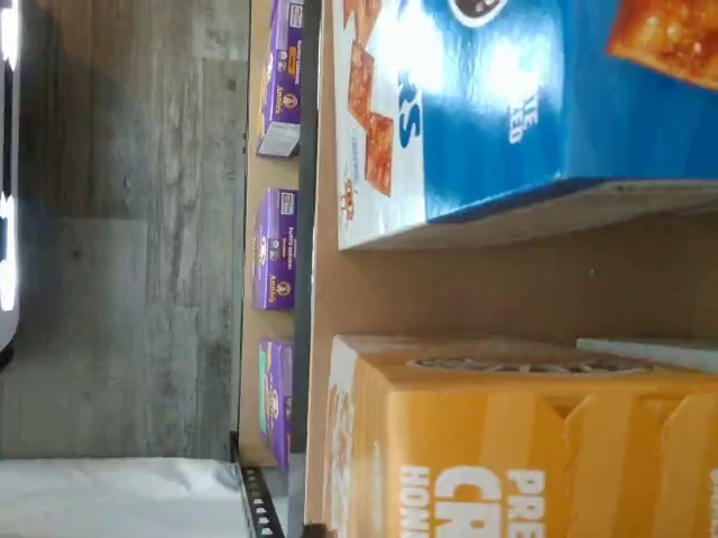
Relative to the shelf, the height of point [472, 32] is 17 centimetres.
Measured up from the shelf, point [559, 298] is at 0 centimetres.
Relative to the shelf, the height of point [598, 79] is 21 centimetres.
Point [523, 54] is 19 centimetres above the shelf.
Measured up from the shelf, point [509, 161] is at 19 centimetres.
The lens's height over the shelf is 32 centimetres.
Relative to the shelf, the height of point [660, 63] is 22 centimetres.
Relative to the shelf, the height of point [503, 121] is 19 centimetres.
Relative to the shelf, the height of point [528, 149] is 20 centimetres.
